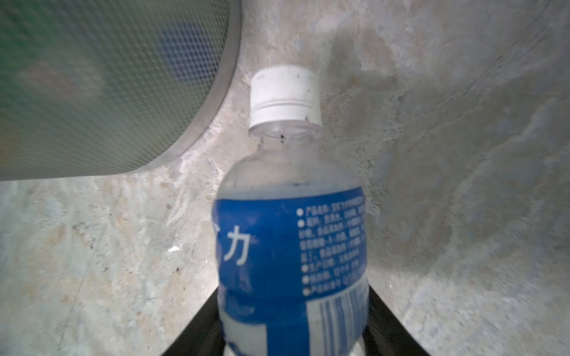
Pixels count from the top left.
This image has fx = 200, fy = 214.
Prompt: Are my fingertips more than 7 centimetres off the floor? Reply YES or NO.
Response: NO.

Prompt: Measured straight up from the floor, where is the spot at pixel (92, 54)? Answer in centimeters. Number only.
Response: 7.9

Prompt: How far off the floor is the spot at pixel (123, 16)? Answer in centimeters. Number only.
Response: 7.4

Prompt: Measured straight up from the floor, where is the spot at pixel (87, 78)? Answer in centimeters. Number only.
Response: 7.7

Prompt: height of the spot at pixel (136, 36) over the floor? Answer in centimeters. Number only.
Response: 6.8

